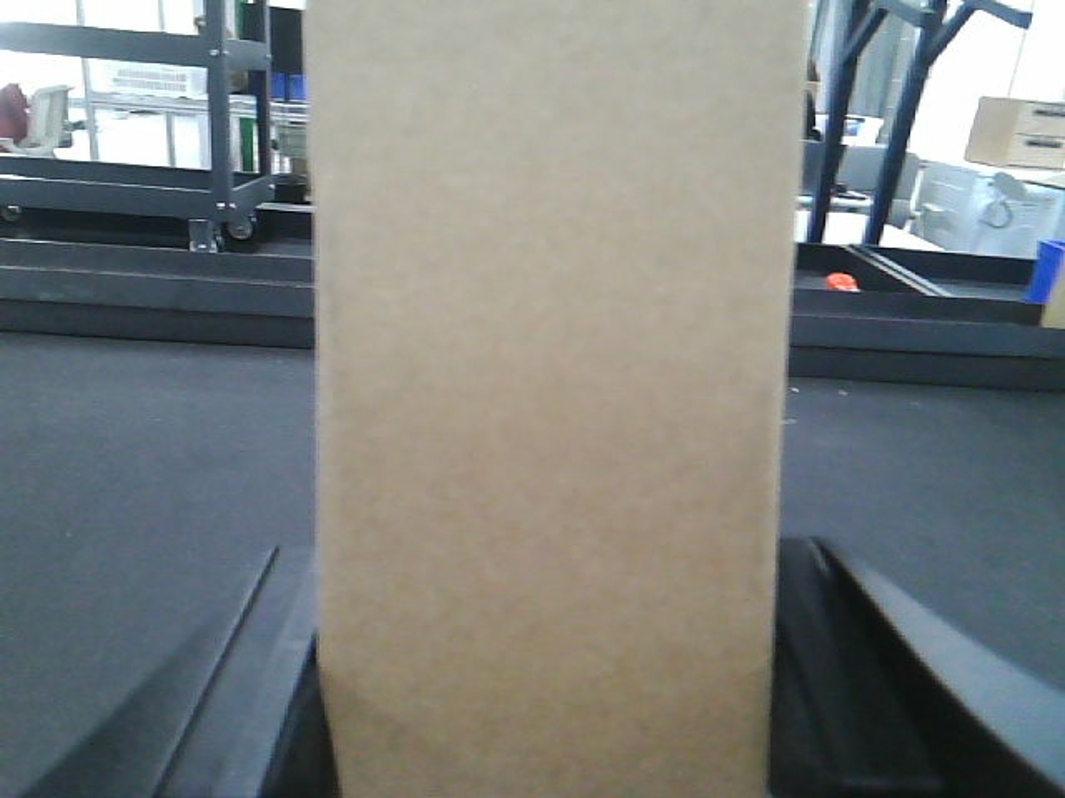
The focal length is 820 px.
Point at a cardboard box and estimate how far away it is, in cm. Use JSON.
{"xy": [549, 383], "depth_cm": 9.2}
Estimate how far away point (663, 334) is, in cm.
9.1
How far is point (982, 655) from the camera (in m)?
0.091
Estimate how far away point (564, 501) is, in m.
0.094
